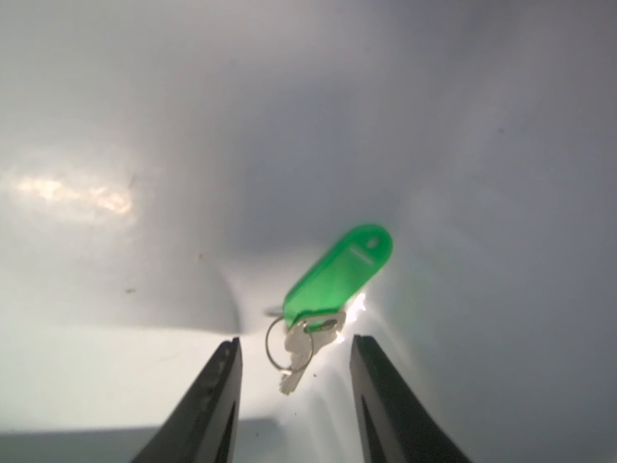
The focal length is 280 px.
In camera coordinates, the shallow white plastic tub has a depth of six centimetres.
The span of the green tag along its longest direction is five centimetres.
From the shallow white plastic tub at x=153, y=129 to the green tag at x=358, y=256 it is seven centimetres.
